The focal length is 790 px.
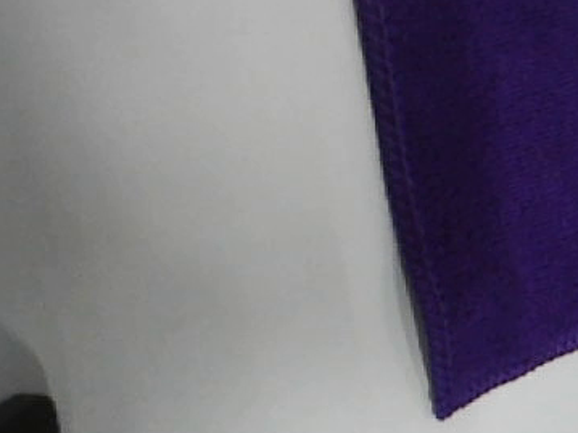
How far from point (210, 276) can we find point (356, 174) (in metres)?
0.031

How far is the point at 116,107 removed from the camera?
0.389ft

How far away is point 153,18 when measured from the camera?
11.9 centimetres

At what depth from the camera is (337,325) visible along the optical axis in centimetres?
14.2

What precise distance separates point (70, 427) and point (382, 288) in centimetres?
5.7

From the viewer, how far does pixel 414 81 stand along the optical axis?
0.138 metres

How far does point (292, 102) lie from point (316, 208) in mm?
18

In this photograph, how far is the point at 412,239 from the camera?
5.67 inches

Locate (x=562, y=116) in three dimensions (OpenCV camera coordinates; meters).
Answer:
(0.055, -0.020, 0.155)

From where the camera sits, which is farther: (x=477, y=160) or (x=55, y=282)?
(x=477, y=160)

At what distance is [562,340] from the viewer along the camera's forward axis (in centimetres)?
16.4

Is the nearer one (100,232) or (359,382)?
(100,232)

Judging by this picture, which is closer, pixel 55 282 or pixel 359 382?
pixel 55 282

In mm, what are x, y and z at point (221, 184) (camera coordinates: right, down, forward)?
(-11, -5, 127)

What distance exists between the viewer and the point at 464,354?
15.3 centimetres

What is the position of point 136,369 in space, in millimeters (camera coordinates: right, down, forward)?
(-24, 24, 127)

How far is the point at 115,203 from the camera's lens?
121mm

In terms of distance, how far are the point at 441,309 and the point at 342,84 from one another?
0.047 m

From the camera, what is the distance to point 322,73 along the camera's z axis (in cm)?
13.2

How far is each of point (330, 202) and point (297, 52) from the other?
0.084 feet

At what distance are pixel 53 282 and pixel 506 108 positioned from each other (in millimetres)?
86
